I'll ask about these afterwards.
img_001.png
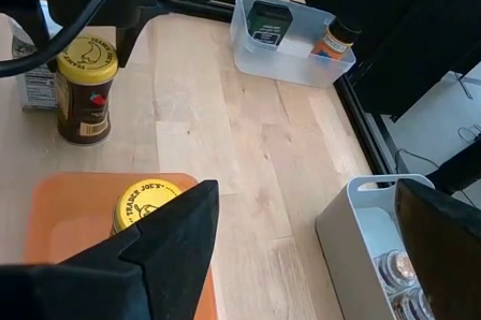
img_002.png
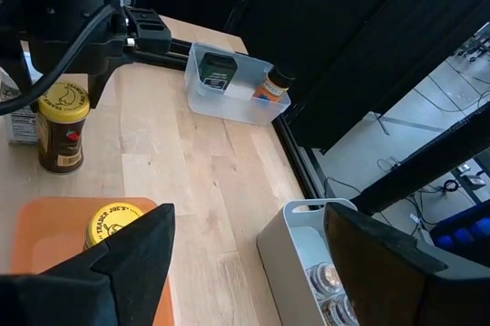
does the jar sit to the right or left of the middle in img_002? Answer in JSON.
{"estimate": "left"}
